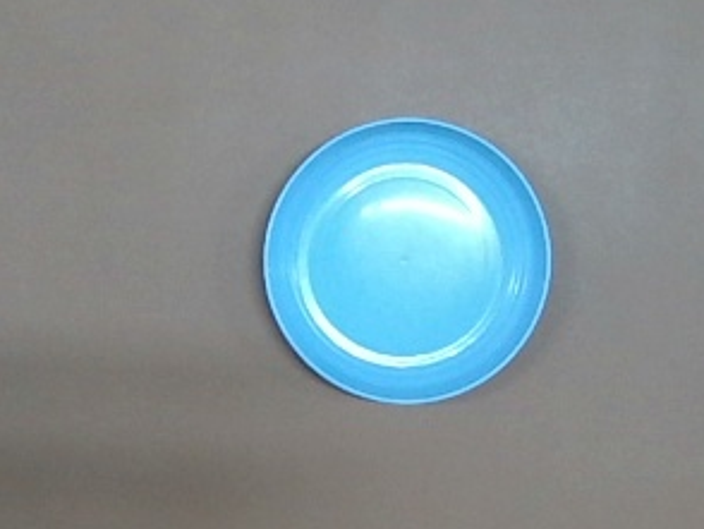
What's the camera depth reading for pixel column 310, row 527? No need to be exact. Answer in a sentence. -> In this image, the depth of pixel column 310, row 527 is roughly 0.67 m.
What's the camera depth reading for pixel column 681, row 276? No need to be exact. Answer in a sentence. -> In this image, the depth of pixel column 681, row 276 is roughly 0.67 m.
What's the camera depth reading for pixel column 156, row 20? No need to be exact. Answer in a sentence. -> In this image, the depth of pixel column 156, row 20 is roughly 0.65 m.
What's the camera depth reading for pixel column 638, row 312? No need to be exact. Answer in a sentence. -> In this image, the depth of pixel column 638, row 312 is roughly 0.67 m.
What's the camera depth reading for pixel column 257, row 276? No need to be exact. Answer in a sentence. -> In this image, the depth of pixel column 257, row 276 is roughly 0.66 m.
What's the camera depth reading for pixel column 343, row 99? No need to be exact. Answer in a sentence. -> In this image, the depth of pixel column 343, row 99 is roughly 0.66 m.
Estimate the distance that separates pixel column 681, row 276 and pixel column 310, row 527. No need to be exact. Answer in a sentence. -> The direct distance between pixel column 681, row 276 and pixel column 310, row 527 works out to 0.32 m.
